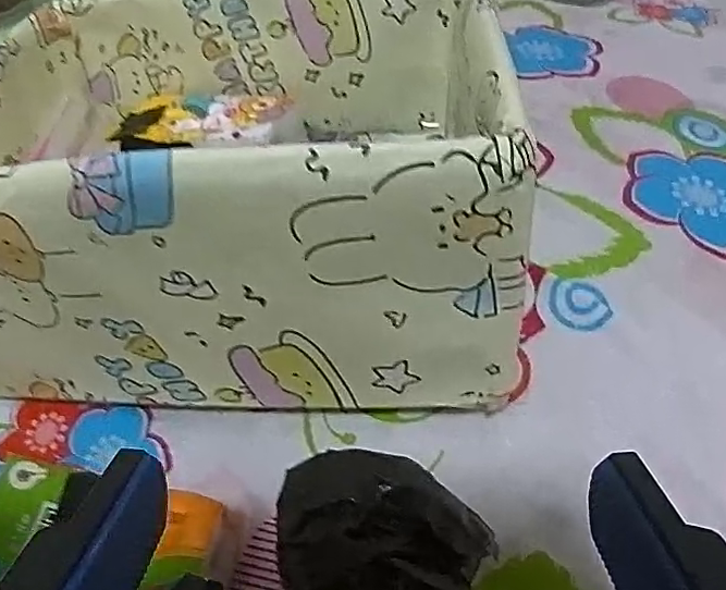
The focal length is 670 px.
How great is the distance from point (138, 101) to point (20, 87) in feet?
0.206

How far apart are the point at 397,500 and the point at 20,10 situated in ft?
1.939

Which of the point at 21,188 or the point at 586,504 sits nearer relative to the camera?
the point at 21,188

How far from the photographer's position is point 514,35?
16.89 inches

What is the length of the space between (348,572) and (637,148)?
26.2 cm

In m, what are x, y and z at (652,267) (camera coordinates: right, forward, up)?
(0.116, 0.251, 0.011)

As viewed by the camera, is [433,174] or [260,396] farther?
[260,396]

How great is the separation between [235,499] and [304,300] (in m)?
0.068

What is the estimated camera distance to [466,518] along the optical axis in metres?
0.156

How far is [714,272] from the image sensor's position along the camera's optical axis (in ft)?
0.808

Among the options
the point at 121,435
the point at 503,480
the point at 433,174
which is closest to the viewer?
the point at 433,174

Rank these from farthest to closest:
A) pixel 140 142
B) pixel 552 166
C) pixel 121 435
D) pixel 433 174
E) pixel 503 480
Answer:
1. pixel 552 166
2. pixel 140 142
3. pixel 121 435
4. pixel 503 480
5. pixel 433 174

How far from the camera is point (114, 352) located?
193 millimetres

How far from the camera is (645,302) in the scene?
9.36 inches

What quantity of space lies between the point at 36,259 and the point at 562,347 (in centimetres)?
17.1

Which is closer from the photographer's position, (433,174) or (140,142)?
(433,174)

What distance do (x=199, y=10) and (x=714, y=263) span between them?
0.241 metres

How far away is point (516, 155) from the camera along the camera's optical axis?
143 mm

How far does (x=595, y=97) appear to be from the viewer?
0.355 metres

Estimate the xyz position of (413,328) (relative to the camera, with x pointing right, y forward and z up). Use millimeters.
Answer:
(13, 178, -9)

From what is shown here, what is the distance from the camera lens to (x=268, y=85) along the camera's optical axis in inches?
11.19

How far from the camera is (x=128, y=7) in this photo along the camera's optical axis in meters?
0.263

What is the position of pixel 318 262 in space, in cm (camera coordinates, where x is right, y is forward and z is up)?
(-1.1, 16.2, 0.8)
